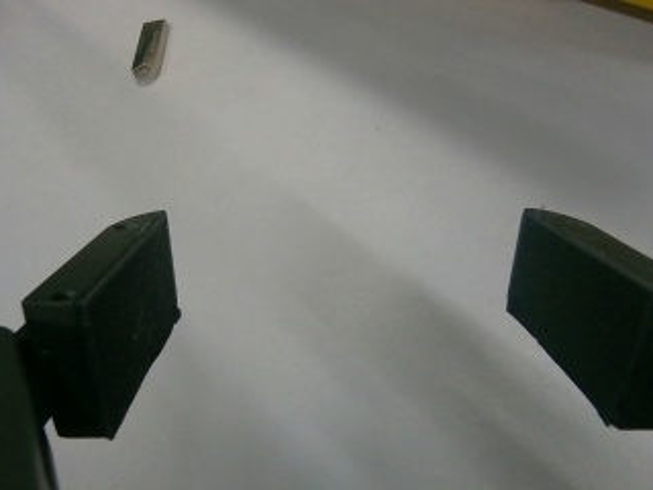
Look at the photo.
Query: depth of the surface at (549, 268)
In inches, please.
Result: 3.5 inches
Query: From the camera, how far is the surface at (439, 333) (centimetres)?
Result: 12.9 centimetres
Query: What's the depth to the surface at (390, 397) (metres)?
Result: 0.124 metres
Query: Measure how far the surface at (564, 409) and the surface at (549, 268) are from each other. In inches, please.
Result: 1.9 inches
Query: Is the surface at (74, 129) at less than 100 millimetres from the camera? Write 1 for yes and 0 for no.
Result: 0
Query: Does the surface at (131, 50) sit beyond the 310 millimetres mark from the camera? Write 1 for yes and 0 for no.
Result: 0
